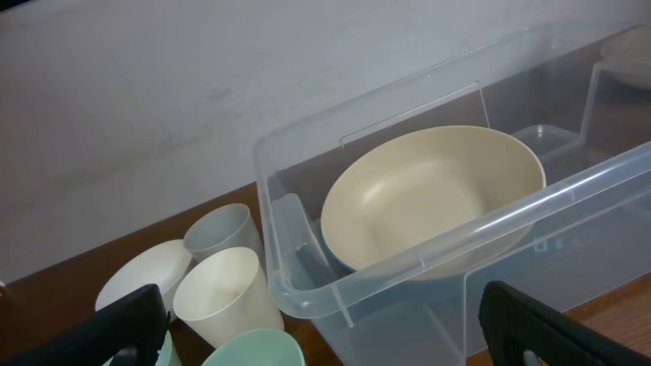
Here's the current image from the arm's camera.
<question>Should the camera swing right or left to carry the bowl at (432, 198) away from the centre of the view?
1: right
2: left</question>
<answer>2: left</answer>
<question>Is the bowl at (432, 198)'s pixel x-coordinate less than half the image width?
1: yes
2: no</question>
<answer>2: no</answer>
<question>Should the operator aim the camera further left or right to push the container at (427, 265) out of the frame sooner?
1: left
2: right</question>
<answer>1: left</answer>
